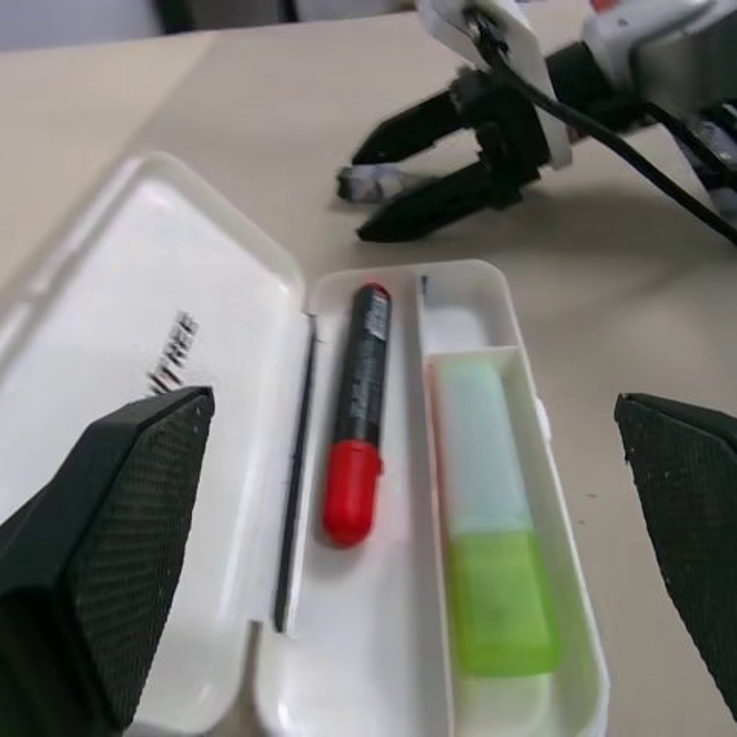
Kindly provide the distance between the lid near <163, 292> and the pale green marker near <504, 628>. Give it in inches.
Roughly 6.1 inches.
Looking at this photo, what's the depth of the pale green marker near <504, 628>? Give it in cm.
Roughly 16.2 centimeters.
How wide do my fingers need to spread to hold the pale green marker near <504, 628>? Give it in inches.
Roughly 1.0 inches.
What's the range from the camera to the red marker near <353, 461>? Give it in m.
Roughly 0.206 meters.
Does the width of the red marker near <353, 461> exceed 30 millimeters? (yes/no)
No.
